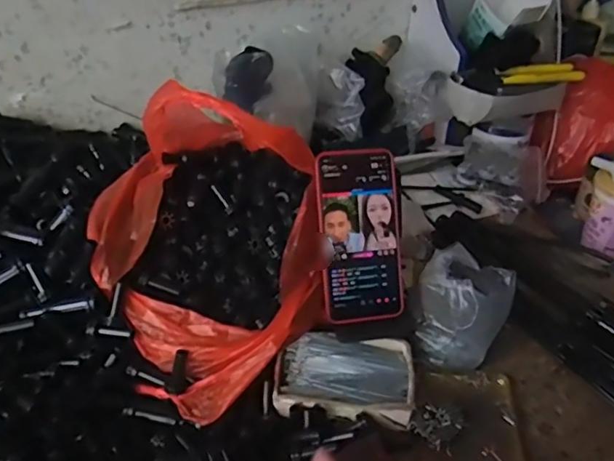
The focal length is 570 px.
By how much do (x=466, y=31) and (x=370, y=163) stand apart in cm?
51.5

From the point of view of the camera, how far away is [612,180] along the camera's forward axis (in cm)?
73.1

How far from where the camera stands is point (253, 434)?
19.27 inches

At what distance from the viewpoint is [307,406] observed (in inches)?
19.71

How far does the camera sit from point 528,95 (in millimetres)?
856

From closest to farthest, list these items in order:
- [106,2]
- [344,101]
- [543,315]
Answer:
1. [543,315]
2. [106,2]
3. [344,101]

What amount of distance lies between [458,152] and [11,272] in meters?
0.633

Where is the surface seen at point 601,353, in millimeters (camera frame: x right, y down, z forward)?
(306, 128, 570)

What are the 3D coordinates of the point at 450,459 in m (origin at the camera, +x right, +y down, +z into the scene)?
(0.127, 0.202, 0.493)

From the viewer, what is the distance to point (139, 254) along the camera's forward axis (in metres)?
0.533

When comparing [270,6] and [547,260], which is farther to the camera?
[270,6]

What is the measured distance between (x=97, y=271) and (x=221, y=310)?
0.115m

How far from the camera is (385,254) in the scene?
0.547 m

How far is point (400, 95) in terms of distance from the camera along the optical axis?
828mm

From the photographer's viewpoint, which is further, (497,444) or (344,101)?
(344,101)

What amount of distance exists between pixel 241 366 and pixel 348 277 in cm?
12.9

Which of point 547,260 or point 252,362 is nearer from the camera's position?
point 252,362

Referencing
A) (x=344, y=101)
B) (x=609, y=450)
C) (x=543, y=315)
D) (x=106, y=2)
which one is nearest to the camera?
(x=609, y=450)

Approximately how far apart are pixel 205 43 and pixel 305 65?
0.146 m

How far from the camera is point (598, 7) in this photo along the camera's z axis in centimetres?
100.7

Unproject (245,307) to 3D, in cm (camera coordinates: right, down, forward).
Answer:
(-5.6, 7.0, 52.5)

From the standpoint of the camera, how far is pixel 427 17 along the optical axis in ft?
2.888

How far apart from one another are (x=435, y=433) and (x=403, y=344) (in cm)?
9.4
